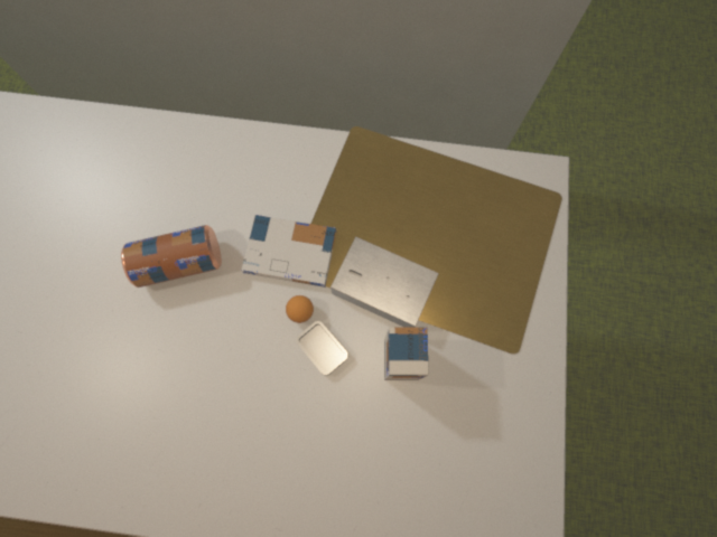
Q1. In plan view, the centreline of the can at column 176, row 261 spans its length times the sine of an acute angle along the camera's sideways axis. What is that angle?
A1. ~75 deg

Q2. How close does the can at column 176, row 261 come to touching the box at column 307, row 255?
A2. ~0.030 meters

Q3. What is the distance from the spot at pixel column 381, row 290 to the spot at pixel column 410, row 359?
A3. ~0.124 meters

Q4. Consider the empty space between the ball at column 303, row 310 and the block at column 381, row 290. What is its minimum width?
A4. ~0.032 meters

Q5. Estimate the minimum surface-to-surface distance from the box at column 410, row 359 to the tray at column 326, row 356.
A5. ~0.052 meters

